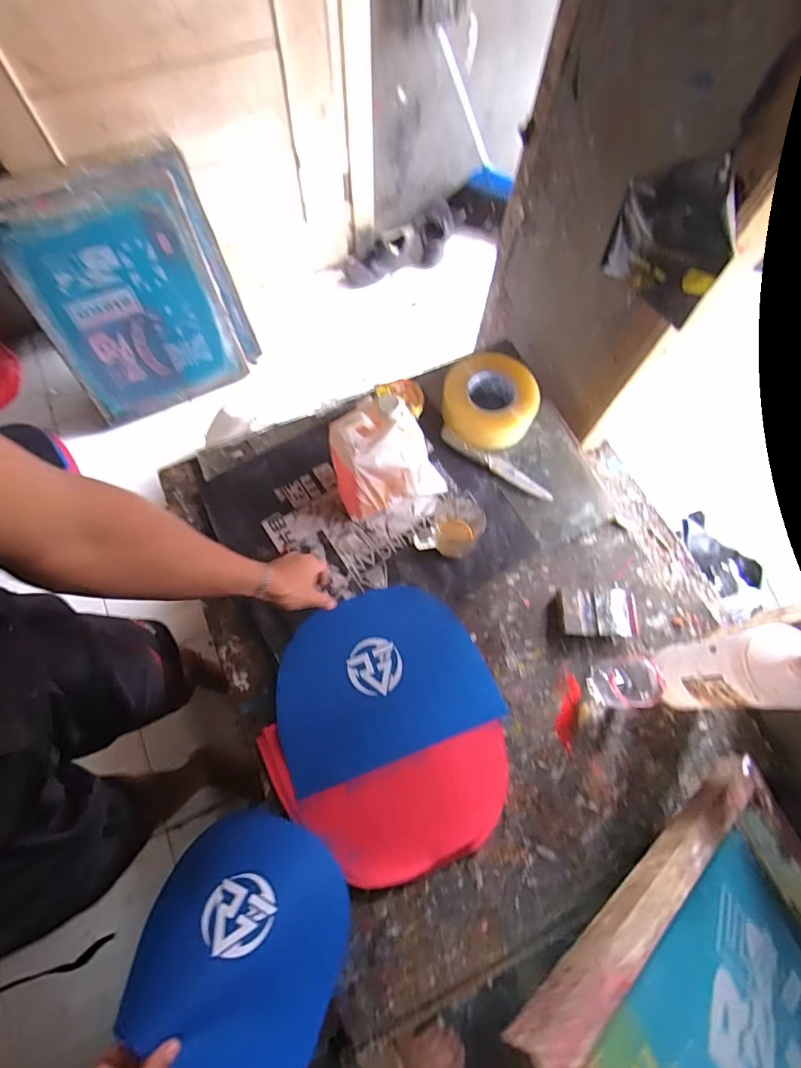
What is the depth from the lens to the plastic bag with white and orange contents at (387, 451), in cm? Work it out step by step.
Opposite edges: (364, 400), (398, 503)
True size across the view ≈ 14.7 cm
Apparent size = √((398 - 364)² + (503 - 400)²) = 108 px
Focal length ≈ 490 px
Depth = focal length × true size / apparent size = 490 × 14.7 / 108 = 66.7 cm
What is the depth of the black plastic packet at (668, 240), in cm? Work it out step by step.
Opposite edges: (677, 163), (677, 329)
True size across the view ≈ 18.5 cm
Apparent size = 329 - 163 = 166 px
Depth = focal length × true size / apparent size = 490 × 18.5 / 166 = 54.6 cm
